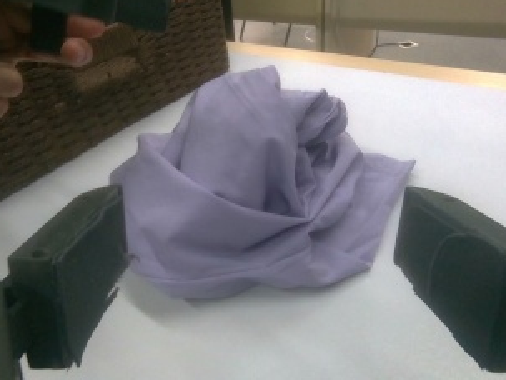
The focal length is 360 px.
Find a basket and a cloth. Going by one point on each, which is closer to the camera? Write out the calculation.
Basket: pixel (82, 89), depth ≈ 37.1 cm
Cloth: pixel (258, 170), depth ≈ 19.7 cm
Compare the depths: 19.7 < 37.1
Closer: cloth
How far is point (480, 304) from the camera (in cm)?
6.8
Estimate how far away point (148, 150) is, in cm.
22.4
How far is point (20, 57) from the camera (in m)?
0.213
